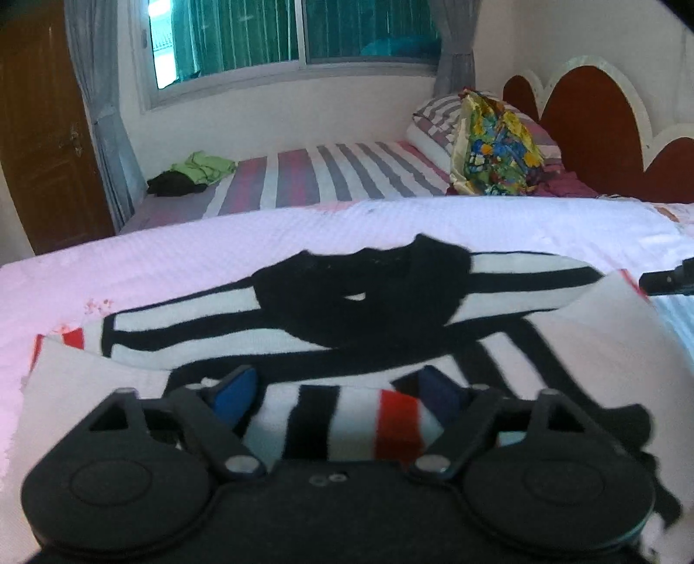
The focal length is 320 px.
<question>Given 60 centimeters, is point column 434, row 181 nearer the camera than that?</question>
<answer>Nope</answer>
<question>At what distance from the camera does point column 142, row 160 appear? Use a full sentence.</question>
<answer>The camera sees point column 142, row 160 at a depth of 139 centimeters.</answer>
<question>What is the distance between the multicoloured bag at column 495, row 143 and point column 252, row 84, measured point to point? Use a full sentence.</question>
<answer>Point column 252, row 84 lies at a distance from the multicoloured bag at column 495, row 143 of about 119 centimeters.</answer>
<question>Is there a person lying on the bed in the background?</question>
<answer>No, nobody is lying there.</answer>
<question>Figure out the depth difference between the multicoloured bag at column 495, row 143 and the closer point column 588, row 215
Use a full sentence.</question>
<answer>The depth gap between point column 588, row 215 and the farther multicoloured bag at column 495, row 143 is 69 centimeters.</answer>
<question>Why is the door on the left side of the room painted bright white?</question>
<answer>The door on the left is not white; it is brown.</answer>
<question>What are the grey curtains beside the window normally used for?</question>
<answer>They are normally used to cover the window for privacy and to block out light.</answer>
